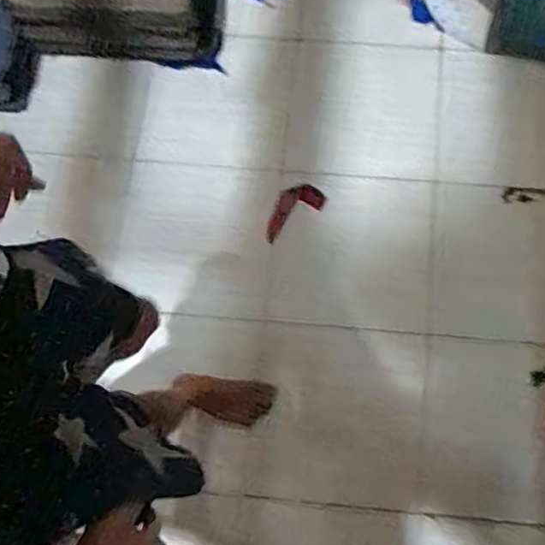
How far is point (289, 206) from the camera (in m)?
1.540
